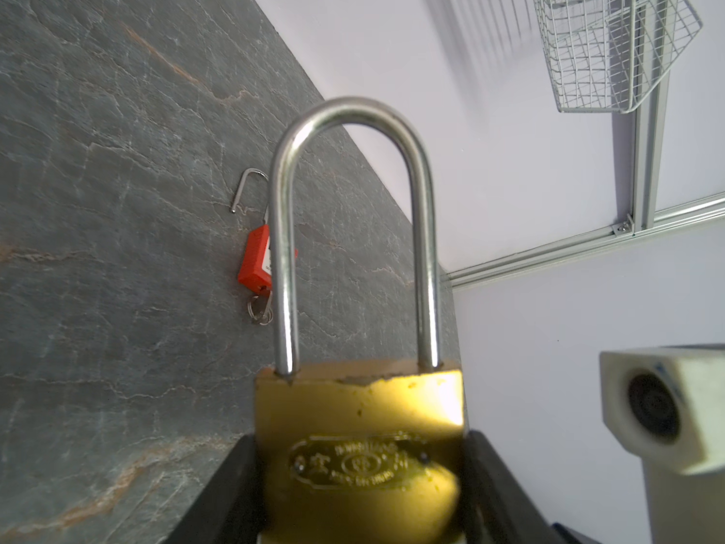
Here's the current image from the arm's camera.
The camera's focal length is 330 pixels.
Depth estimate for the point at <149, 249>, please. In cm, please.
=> 19.3 cm
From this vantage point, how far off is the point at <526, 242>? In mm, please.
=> 749 mm
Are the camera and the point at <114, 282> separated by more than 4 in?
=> yes
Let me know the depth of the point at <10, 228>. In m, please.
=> 0.142 m
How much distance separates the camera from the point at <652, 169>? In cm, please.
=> 54.5 cm
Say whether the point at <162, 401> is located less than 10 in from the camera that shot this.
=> yes
